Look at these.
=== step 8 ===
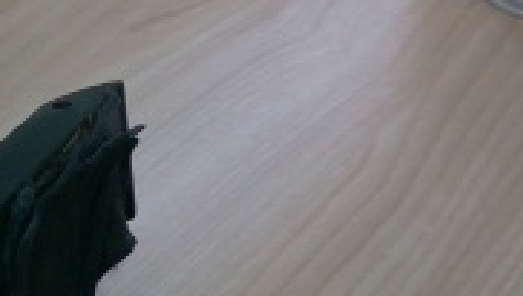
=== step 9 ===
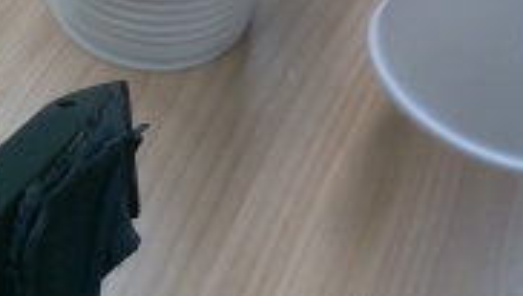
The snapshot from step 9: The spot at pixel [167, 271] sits 7.2 in from the camera.
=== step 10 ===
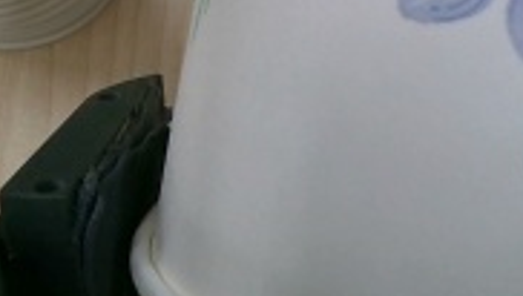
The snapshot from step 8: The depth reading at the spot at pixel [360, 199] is 8.7 in.
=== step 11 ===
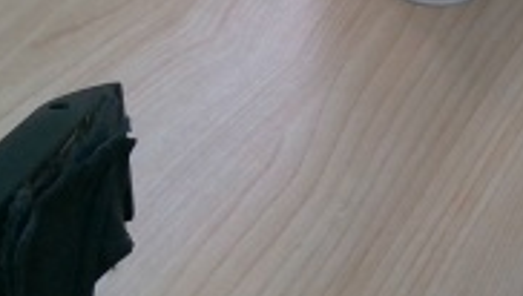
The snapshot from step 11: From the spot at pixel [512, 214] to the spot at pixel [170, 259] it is 5.1 in.
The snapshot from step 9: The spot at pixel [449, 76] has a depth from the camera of 5.4 in.
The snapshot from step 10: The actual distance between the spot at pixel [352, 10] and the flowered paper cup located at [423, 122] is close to 0.5 in.
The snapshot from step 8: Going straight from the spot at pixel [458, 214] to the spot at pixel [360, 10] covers 3.5 in.
